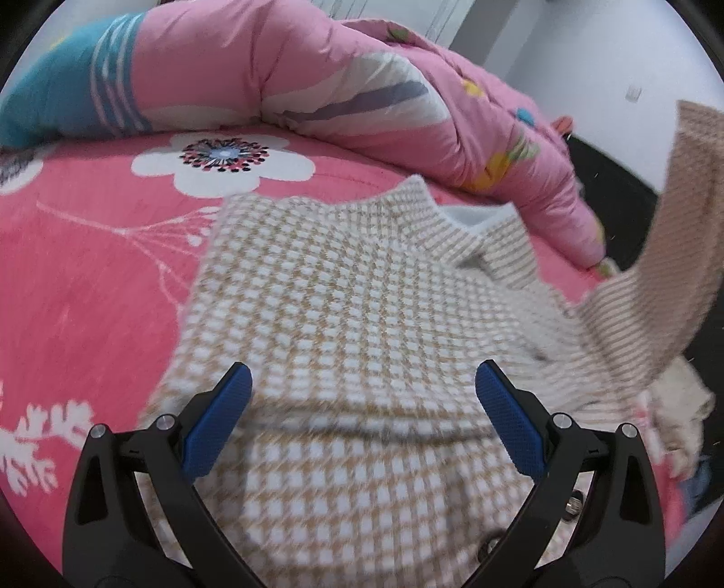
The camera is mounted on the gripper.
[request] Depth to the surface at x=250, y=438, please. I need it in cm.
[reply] 10.8
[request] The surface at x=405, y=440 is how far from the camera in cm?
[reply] 12.9
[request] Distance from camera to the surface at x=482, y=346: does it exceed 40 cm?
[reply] No
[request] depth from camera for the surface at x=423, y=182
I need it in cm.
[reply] 34.5
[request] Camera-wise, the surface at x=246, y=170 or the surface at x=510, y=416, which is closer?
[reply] surface at x=510, y=416
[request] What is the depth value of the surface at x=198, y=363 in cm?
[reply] 11.2
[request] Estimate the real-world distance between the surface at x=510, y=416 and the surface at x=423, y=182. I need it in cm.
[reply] 32.6
